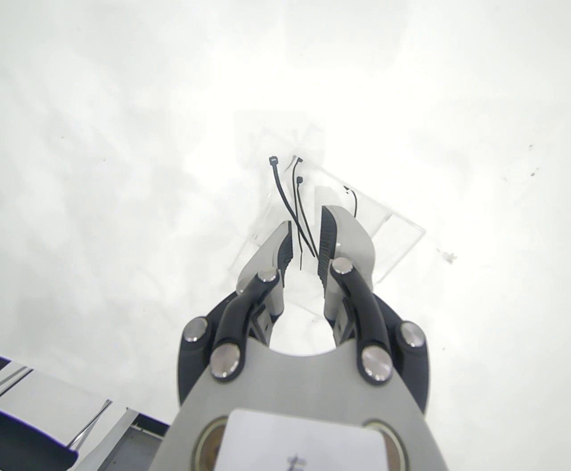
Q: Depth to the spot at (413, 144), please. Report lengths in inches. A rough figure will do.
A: 5 inches.
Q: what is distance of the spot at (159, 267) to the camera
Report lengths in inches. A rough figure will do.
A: 7 inches.
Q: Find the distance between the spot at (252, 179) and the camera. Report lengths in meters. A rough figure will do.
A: 0.16 meters.
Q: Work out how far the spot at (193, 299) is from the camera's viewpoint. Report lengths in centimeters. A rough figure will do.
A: 20 centimeters.
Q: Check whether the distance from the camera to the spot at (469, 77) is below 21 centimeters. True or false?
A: True.
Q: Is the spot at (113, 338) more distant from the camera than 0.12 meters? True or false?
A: True.
